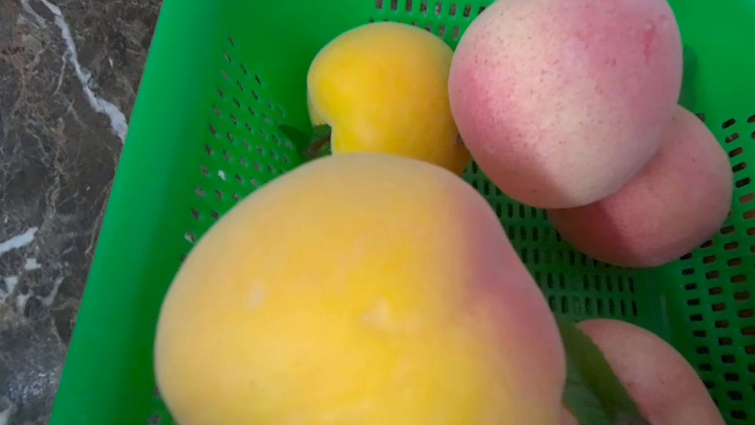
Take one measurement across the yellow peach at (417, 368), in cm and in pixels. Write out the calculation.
Actual size ≈ 7.3 cm
Endpoints: (155, 368), (564, 368)
Apparent size = 564 - 155 = 409 px
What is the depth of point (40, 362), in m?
0.196
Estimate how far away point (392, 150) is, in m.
0.173
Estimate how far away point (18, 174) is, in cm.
22.1
